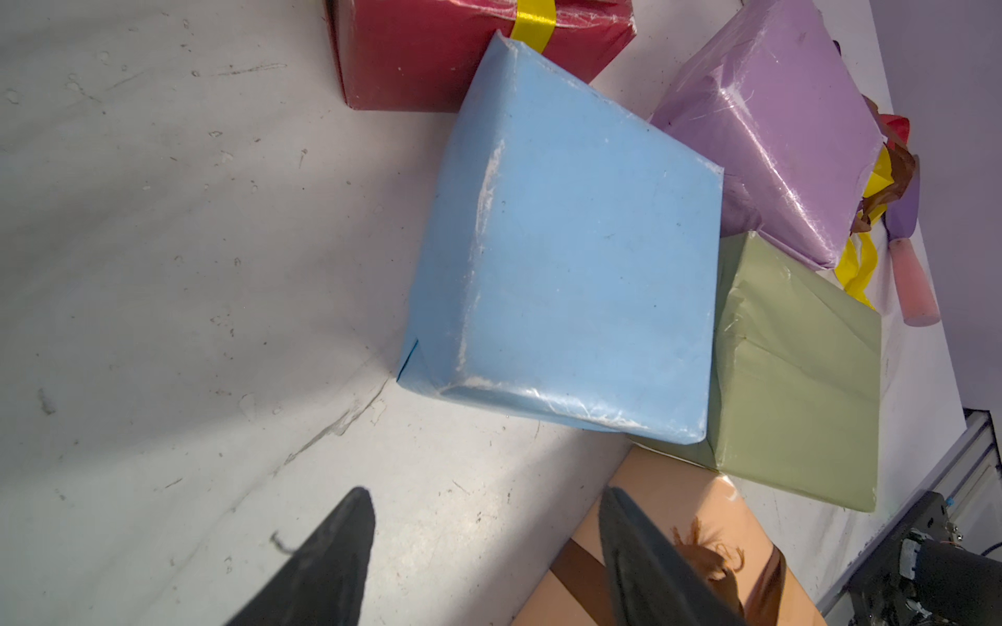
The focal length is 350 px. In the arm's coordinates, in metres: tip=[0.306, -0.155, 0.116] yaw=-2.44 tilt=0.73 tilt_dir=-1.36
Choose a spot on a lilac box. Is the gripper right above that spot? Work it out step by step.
Lilac box: pixel (763, 105)
Going straight down, the gripper lands at: (420, 440)
Error right in the image ≈ 0.175 m
Error up in the image ≈ 0.173 m
Image right, in the arm's axes = (cos(yaw), sin(yaw)) = (cos(-2.44), sin(-2.44)) = (-0.764, -0.645)
Image up, in the arm's axes = (-sin(yaw), cos(yaw)) = (0.645, -0.764)
Move = error right × image right + error up × image up = 0.175 × (-0.764, -0.645) + 0.173 × (0.645, -0.764) = (-0.022, -0.245) m
New position = tip + move = (0.306, -0.155) + (-0.022, -0.245) = (0.284, -0.400) m
Length of the move = √((-0.022)² + (-0.245)²) = 0.246 m
Lined up (within 0.02 m)? 0.246 ≥ 0.02, so no
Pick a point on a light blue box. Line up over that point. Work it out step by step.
Light blue box: pixel (565, 288)
Going straight down, the gripper lands at: (420, 440)
Error right in the image ≈ 0.039 m
Error up in the image ≈ 0.064 m
Image right, in the arm's axes = (cos(yaw), sin(yaw)) = (cos(-2.44), sin(-2.44)) = (-0.764, -0.645)
Image up, in the arm's axes = (-sin(yaw), cos(yaw)) = (0.645, -0.764)
Move = error right × image right + error up × image up = 0.039 × (-0.764, -0.645) + 0.064 × (0.645, -0.764) = (0.011, -0.074) m
New position = tip + move = (0.306, -0.155) + (0.011, -0.074) = (0.317, -0.229) m
Length of the move = √(0.011² + (-0.074)²) = 0.075 m
Lined up before moving (within 0.02 m)? 0.075 ≥ 0.02, so no
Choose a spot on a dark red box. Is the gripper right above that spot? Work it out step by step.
Dark red box: pixel (412, 46)
Going straight down, the gripper lands at: (420, 440)
Error right in the image ≈ -0.020 m
Error up in the image ≈ 0.157 m
Image right, in the arm's axes = (cos(yaw), sin(yaw)) = (cos(-2.44), sin(-2.44)) = (-0.764, -0.645)
Image up, in the arm's axes = (-sin(yaw), cos(yaw)) = (0.645, -0.764)
Move = error right × image right + error up × image up = -0.020 × (-0.764, -0.645) + 0.157 × (0.645, -0.764) = (0.117, -0.107) m
New position = tip + move = (0.306, -0.155) + (0.117, -0.107) = (0.423, -0.262) m
Length of the move = √(0.117² + (-0.107)²) = 0.159 m
Lined up (within 0.02 m)? 0.159 ≥ 0.02, so no
